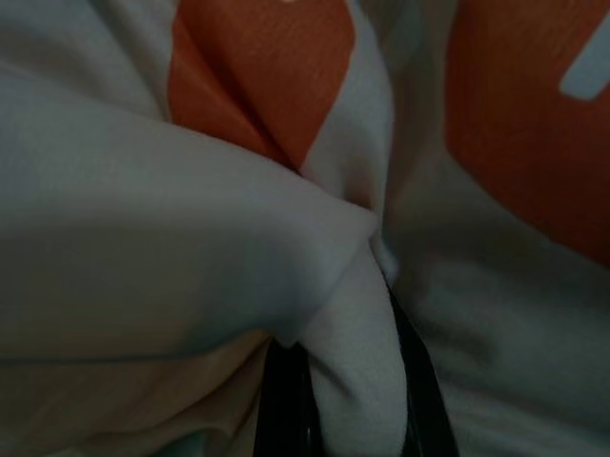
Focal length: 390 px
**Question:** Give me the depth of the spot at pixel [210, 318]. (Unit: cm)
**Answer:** 6.2 cm.

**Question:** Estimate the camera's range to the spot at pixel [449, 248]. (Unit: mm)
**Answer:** 72 mm.

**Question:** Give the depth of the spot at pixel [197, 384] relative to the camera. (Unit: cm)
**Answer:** 9.7 cm.

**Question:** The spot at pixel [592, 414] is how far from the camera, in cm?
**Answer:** 7.3 cm.

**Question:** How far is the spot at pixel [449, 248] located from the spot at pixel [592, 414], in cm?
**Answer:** 4.1 cm.

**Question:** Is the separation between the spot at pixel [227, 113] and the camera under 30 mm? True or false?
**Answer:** False.

